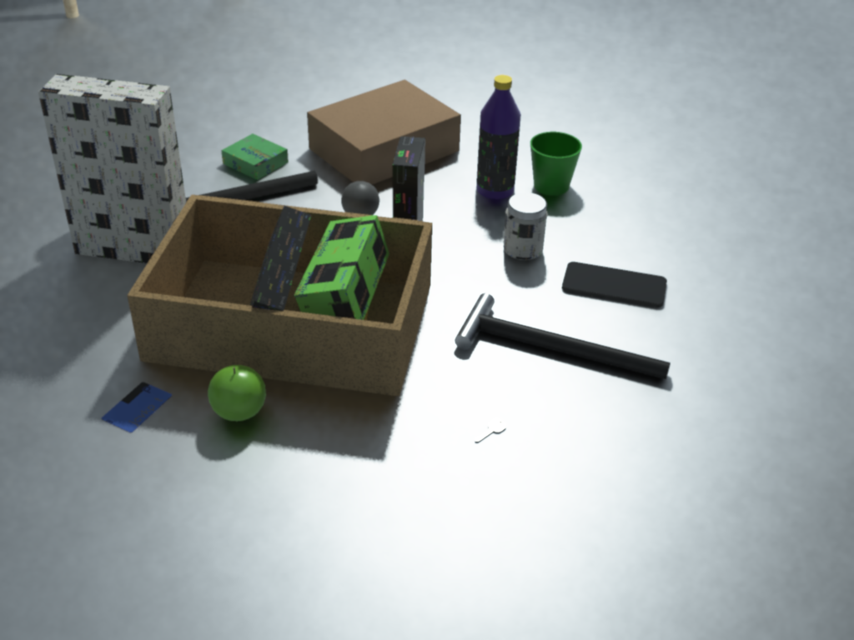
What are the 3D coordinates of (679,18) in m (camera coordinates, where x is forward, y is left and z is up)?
(2.517, -0.588, 0.703)

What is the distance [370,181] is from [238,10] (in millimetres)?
817

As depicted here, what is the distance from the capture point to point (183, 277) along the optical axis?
1650 mm

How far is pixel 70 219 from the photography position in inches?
67.11

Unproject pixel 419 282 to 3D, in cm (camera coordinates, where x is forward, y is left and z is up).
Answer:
(156.7, 1.0, 5.4)

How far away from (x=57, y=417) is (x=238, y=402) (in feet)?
0.84

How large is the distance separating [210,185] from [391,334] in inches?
25.25

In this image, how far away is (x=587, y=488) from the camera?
54.35 inches

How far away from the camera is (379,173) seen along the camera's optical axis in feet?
6.32

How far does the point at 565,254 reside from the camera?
1.78 meters

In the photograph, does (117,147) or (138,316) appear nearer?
(138,316)

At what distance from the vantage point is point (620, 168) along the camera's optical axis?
1.99 m

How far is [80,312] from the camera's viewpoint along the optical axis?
1.64 metres

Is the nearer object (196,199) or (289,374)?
(289,374)

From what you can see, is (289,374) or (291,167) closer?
(289,374)

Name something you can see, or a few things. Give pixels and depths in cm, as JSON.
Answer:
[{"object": "box", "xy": [254, 156], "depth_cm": 194.1}]

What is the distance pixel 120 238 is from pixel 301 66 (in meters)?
0.74

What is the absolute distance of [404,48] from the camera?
2.36 m
